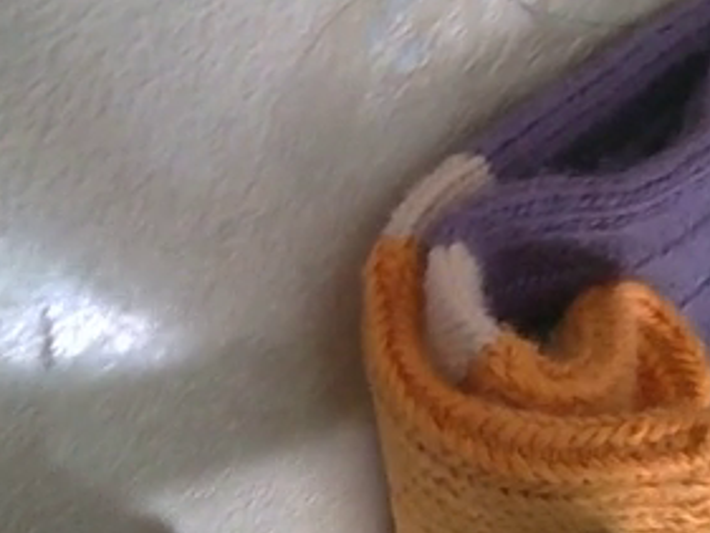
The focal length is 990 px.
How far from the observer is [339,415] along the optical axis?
104 millimetres

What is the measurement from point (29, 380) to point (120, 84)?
0.024 metres

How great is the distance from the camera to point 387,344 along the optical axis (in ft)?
0.296

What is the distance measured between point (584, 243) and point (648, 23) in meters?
0.031

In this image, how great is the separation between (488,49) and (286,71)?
0.080 ft

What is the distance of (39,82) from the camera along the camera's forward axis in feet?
0.227

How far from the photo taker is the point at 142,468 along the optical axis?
89mm

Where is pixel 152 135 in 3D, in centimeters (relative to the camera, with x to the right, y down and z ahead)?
(-1.6, -1.0, 7.7)

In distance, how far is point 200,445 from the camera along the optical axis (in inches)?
3.63

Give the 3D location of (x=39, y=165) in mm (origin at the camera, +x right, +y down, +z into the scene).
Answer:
(-23, -7, 72)

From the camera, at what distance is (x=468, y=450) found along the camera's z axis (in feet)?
0.278

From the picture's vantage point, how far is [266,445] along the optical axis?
0.098 m

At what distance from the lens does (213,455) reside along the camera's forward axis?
0.094m

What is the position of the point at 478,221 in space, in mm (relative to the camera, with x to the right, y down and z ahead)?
(12, -4, 94)

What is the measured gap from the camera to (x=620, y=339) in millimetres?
94

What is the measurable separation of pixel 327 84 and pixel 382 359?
25mm

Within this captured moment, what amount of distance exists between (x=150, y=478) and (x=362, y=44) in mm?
43
